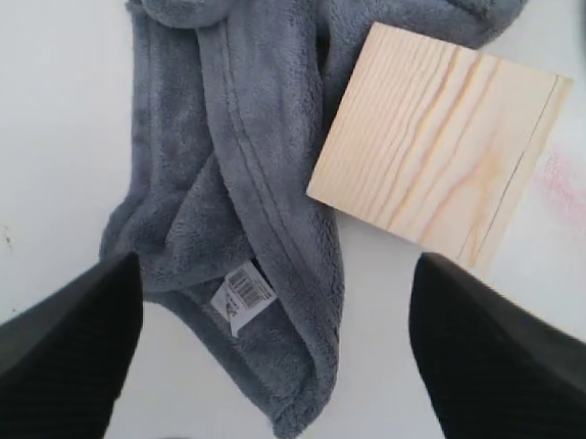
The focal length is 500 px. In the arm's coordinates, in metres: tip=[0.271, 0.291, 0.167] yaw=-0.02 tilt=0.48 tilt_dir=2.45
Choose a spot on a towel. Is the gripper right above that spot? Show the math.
Towel: pixel (251, 35)
Where the gripper would land: (385, 216)
Gap right in the picture ≈ -0.068 m
Gap up in the picture ≈ 0.098 m
Picture right, in the arm's axes = (cos(yaw), sin(yaw)) = (cos(-0.02), sin(-0.02)) = (1.000, -0.020)
Picture up, in the arm's axes = (-sin(yaw), cos(yaw)) = (0.020, 1.000)
Move = gap right × picture right + gap up × picture up = -0.068 × (1.000, -0.020) + 0.098 × (0.020, 1.000) = (-0.066, 0.099) m
Goal = tip + move = (0.271, 0.291) + (-0.066, 0.099) = (0.205, 0.390) m
Length of the move = √((-0.066)² + 0.099²) = 0.119 m
Lined up (within 0.02 m)? 0.119 ≥ 0.02, so no
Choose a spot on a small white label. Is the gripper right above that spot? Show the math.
Small white label: pixel (244, 295)
Where the gripper would land: (385, 216)
Gap right in the picture ≈ -0.081 m
Gap up in the picture ≈ -0.053 m
Picture right, in the arm's axes = (cos(yaw), sin(yaw)) = (cos(-0.02), sin(-0.02)) = (1.000, -0.020)
Picture up, in the arm's axes = (-sin(yaw), cos(yaw)) = (0.020, 1.000)
Move = gap right × picture right + gap up × picture up = -0.081 × (1.000, -0.020) + (-0.053) × (0.020, 1.000) = (-0.082, -0.051) m
Goal = tip + move = (0.271, 0.291) + (-0.082, -0.051) = (0.189, 0.240) m
Length of the move = √((-0.082)² + (-0.051)²) = 0.097 m
Lined up (within 0.02 m)? 0.097 ≥ 0.02, so no
